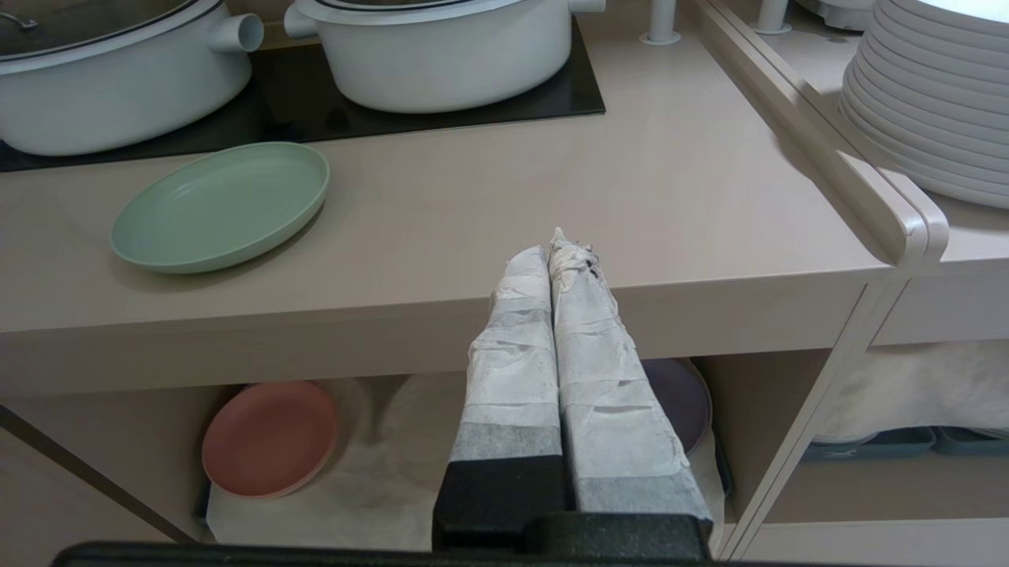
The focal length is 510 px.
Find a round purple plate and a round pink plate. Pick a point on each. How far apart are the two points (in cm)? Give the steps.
Round purple plate: at (677, 398), depth ≈ 70.8 cm
Round pink plate: at (269, 437), depth ≈ 75.5 cm
Difference across the image ≈ 60.4 cm
Depth difference = 75.5 - 70.8 = 4.7 cm
Straight-line distance = √(difference across the image² + depth difference²) = √(60.4² + 4.7²) = 60.6 cm
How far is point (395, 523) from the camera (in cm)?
68.8
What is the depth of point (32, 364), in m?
0.406
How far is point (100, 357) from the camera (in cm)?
39.8
